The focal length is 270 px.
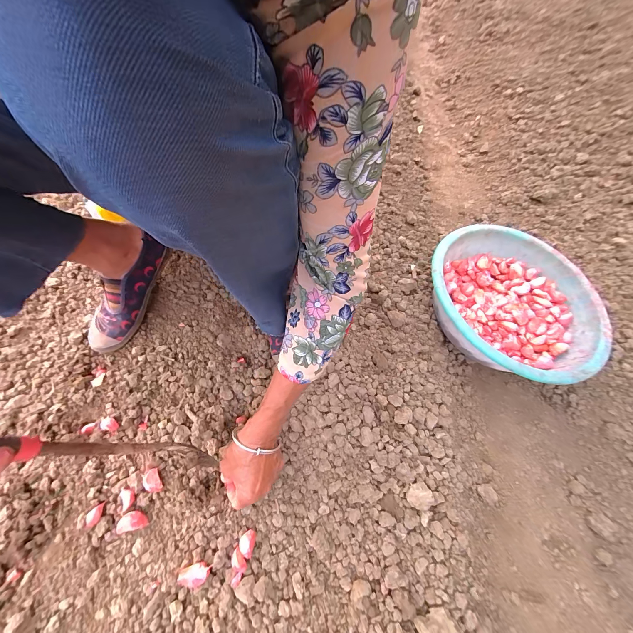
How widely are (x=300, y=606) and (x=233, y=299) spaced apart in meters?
0.476

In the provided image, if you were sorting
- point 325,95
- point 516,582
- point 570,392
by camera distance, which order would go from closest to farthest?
1. point 325,95
2. point 516,582
3. point 570,392

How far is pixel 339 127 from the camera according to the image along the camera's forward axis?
0.558 feet

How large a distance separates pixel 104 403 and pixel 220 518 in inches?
10.61

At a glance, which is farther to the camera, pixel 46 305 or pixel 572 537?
pixel 46 305

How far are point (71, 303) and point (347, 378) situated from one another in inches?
21.74

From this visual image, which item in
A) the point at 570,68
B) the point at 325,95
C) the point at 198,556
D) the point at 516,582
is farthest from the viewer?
the point at 570,68

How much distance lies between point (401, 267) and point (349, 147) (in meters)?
0.435

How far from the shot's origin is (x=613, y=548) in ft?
1.357

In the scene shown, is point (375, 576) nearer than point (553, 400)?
Yes

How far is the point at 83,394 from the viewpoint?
44.9 centimetres

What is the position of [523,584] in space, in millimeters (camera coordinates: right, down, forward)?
(307, 397, 401)

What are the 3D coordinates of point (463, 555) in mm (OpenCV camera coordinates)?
(204, 333, 378)

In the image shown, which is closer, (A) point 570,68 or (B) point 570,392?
(B) point 570,392

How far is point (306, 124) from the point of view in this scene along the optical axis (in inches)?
6.88

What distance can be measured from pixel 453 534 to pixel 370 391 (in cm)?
22.1

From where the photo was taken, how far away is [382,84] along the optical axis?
0.157m

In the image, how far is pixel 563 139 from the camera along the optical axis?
2.624ft

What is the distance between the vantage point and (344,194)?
0.201 m

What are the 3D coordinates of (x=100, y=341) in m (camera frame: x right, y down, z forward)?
(-0.378, 0.044, 0.474)

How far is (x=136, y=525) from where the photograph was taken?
369 mm

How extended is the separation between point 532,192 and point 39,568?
117.1 cm

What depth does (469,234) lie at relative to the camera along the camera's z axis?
0.553 m
